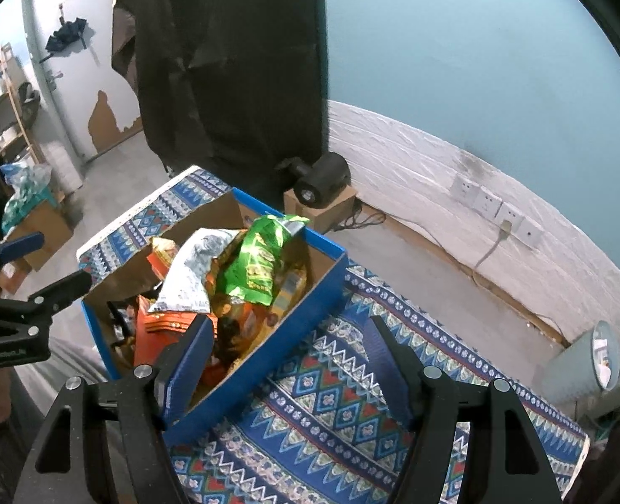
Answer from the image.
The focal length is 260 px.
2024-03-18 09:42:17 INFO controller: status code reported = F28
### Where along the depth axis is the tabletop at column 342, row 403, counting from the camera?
Roughly 28.6 cm

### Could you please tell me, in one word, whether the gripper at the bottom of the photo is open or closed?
Open

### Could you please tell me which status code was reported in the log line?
The reported status code was F28.

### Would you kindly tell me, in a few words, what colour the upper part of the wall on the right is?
Light blue

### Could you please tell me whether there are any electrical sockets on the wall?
Yes, there are.

